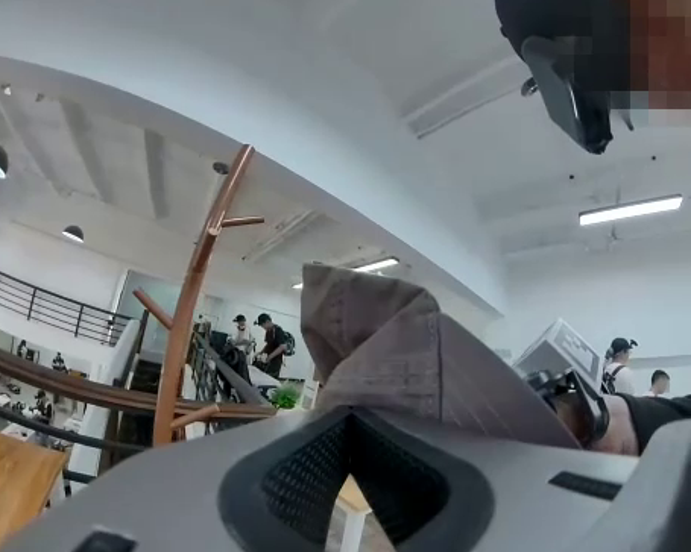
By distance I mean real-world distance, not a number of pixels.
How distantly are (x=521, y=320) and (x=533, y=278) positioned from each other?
735 mm

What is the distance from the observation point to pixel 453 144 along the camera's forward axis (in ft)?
7.08

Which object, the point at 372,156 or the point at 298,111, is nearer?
the point at 298,111

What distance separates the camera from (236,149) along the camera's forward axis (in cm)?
105.7

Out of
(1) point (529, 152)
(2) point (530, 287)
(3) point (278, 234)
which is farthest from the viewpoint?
(3) point (278, 234)

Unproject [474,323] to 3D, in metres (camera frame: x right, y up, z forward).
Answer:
(2.172, -0.784, 3.493)

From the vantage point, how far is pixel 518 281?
10.608 feet

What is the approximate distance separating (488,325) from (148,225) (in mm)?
7811

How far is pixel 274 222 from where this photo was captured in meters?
4.46

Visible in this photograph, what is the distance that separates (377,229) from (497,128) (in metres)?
1.74

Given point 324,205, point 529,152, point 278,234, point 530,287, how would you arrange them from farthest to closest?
point 278,234
point 530,287
point 529,152
point 324,205

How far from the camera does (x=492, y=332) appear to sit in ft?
10.59

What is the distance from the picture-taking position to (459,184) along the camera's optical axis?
2524mm

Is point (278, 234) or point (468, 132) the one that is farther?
point (278, 234)

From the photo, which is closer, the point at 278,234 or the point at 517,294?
the point at 517,294

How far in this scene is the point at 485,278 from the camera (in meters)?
2.65

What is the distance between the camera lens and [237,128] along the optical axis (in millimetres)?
997

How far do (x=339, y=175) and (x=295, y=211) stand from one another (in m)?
2.84

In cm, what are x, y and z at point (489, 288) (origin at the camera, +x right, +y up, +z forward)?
(189.5, -14.8, 271.6)

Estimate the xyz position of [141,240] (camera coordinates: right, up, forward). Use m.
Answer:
(-5.153, 0.991, 4.771)

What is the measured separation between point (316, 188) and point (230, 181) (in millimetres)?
887

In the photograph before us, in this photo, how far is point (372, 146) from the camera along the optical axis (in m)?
1.64

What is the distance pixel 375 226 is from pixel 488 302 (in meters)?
2.05
